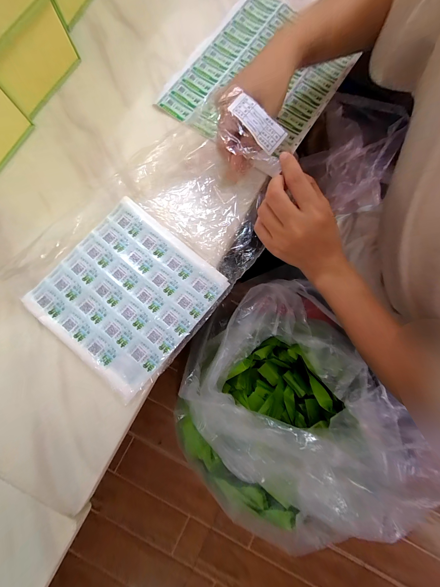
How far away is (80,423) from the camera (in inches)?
9.68

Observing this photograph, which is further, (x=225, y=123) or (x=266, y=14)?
(x=266, y=14)

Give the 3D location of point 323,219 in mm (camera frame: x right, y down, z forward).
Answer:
(100, -71, 218)

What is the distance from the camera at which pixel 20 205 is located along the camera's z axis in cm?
28.8

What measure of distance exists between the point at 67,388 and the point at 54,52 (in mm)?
423

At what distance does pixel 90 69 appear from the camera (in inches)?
12.85

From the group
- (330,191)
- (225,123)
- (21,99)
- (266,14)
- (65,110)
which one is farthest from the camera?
(330,191)

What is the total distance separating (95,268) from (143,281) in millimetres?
60

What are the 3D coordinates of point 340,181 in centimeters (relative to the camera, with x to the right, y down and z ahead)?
(35.8, -33.4, 67.3)

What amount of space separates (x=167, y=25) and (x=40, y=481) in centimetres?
62.1

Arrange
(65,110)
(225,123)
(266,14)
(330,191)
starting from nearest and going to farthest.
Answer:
(225,123) < (65,110) < (266,14) < (330,191)

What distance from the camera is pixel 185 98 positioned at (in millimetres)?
319

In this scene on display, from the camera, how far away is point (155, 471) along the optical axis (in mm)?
943

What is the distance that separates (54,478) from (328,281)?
1.206 feet

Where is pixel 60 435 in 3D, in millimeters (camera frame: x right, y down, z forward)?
(-173, 154, 245)

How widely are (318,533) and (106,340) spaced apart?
1.431ft

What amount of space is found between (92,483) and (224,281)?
0.260 metres

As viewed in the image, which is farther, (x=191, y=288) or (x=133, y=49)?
(x=133, y=49)

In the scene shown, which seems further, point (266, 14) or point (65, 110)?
point (266, 14)

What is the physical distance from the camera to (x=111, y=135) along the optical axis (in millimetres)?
315

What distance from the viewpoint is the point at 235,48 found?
1.110 ft

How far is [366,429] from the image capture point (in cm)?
36.3

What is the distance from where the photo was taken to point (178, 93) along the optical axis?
319mm
